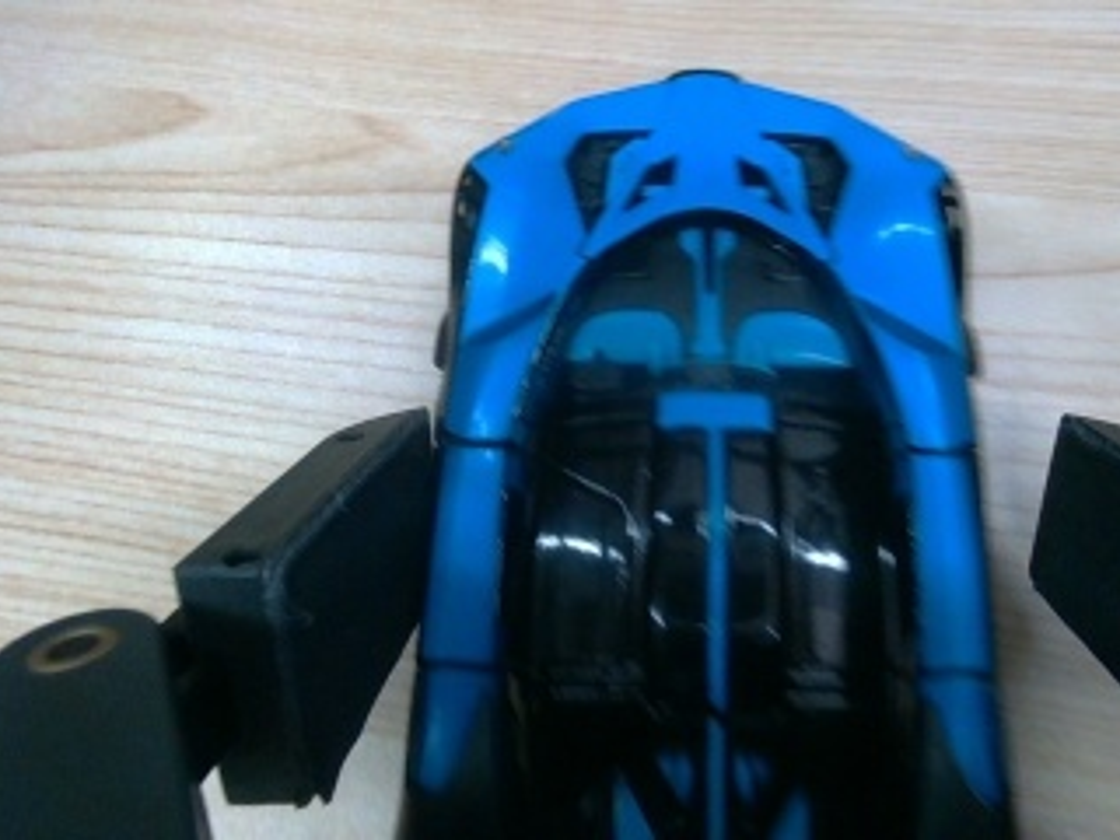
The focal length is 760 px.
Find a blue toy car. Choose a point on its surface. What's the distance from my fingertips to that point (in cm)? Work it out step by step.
Where the fingertips would meet: pixel (720, 463), depth ~ 11.2 cm
Blue toy car: pixel (705, 638), depth ~ 7.1 cm
Forward = object depth - fingertip depth = 7.1 - 11.2 = -4.1 cm
Right of the fingertips ~ -0.5 cm
Down from the fingertips ~ 1.4 cm
Straight-line distance = sqrt(forward**2 + right**2 + down**2) = sqrt((-4.1)**2 + (-0.5)**2 + 1.4**2) = 4.4 cm
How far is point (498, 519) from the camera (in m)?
0.07
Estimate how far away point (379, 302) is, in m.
0.12
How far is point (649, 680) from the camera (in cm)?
7.0
